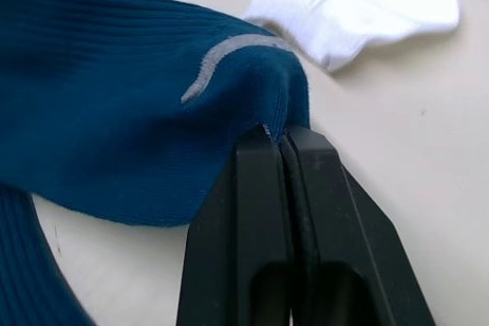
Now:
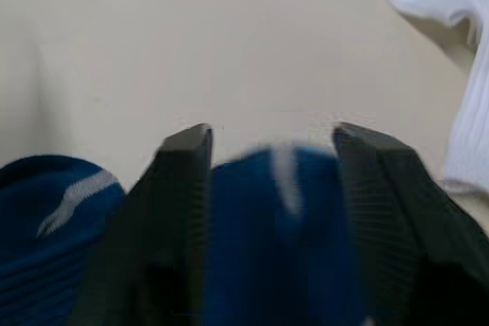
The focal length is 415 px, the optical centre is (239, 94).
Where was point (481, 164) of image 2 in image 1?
[271, 6]
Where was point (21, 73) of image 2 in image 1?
out of view
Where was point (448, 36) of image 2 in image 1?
out of view
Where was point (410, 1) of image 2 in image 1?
out of view
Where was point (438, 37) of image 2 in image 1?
out of view
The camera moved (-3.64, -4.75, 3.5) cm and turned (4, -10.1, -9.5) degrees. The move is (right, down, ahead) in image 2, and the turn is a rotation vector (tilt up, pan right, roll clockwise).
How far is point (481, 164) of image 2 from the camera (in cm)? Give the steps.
Match in image 1: (271, 6)
Lens distortion: small
Without the rotation = (271, 6) rotated by (-4, 10.1, 9.5) degrees = (357, 46)
Parallax in x = 357 - 481 = -124 px
Pixels from centre = 357 - 239 = 118 px
Depth = (focal length · move right - pixels from centre · move ahead) / parallax = (415 · (-3.64) - 118 · 3.5) / (-124) = (-1510.6 - 413) / (-124) = -1923.6 / (-124) = 15.5 cm
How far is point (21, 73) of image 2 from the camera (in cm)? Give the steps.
Match in image 1: out of view, so can't triangulate
Depth by eye ≈ 22.5 cm
